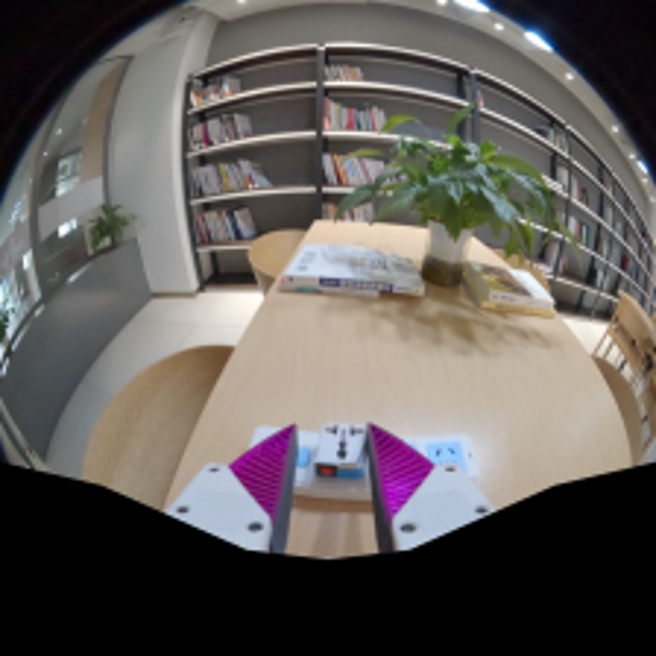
Of point (341, 429) and point (144, 235), which one is farther from the camera? Answer: point (144, 235)
Report the depth value at point (431, 516). Answer: 6.4 centimeters
I'd like to know how much farther point (528, 250) is than point (437, 382) from where the camera is. Answer: 7.0 centimeters
Is it more than 83 centimeters from the camera to point (221, 144)? Reply YES or NO. Answer: YES
At what distance from the camera does point (273, 306) appear? Answer: 43.5 centimeters
How far apart, point to point, are point (144, 235) and point (437, 382)? Answer: 241.4 centimeters
Please estimate how far point (341, 429) lies from point (528, 250). Answer: 47.2 centimeters
